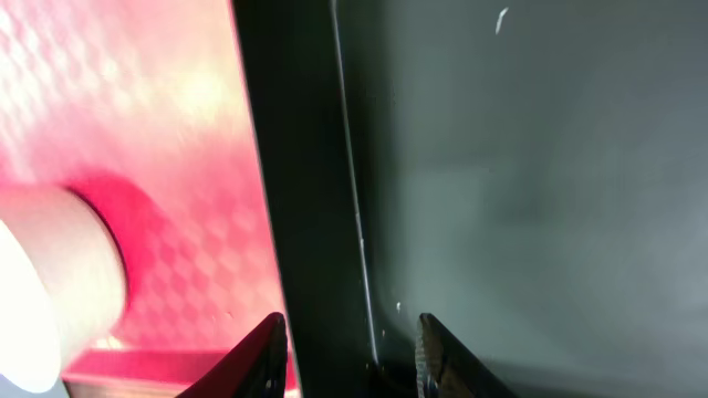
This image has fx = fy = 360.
If you measured from the camera, would the spot at (42, 275) or the spot at (573, 129) be closer? -> spot at (573, 129)
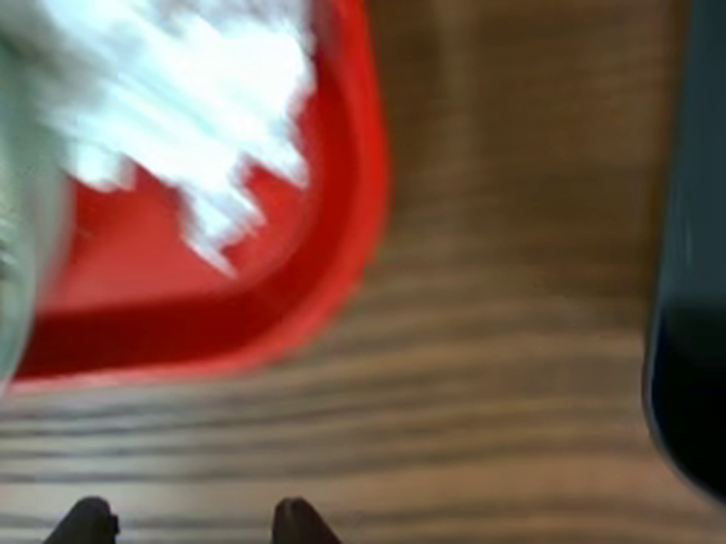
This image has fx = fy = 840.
If you measured from the camera, would the spot at (227, 91) or the spot at (319, 378) be closer? -> spot at (227, 91)
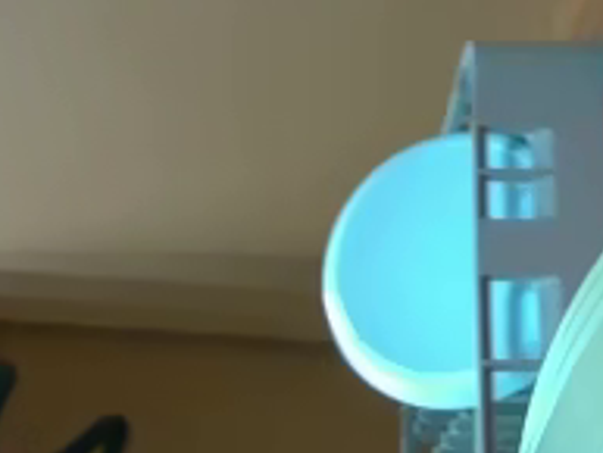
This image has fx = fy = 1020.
If you measured from the camera, would the spot at (192, 145) or the spot at (520, 95) be closer? -> spot at (520, 95)
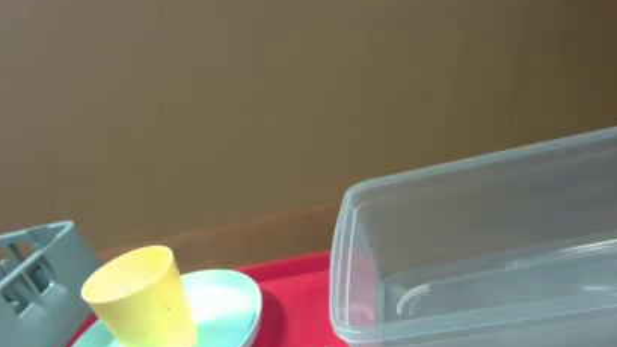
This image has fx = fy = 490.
If you measured from the camera, would the spot at (147, 157) or the spot at (436, 210) be closer? -> spot at (436, 210)
